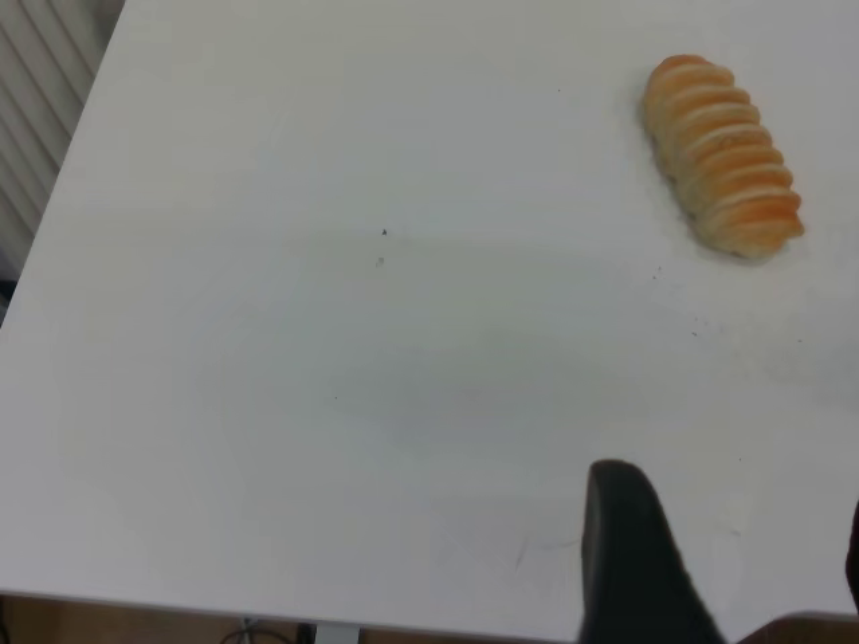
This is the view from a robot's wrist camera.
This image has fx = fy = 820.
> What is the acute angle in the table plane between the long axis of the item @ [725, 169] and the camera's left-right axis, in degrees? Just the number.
77
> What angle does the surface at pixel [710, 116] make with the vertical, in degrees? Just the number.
82
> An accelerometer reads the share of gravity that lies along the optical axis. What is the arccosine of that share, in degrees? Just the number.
28
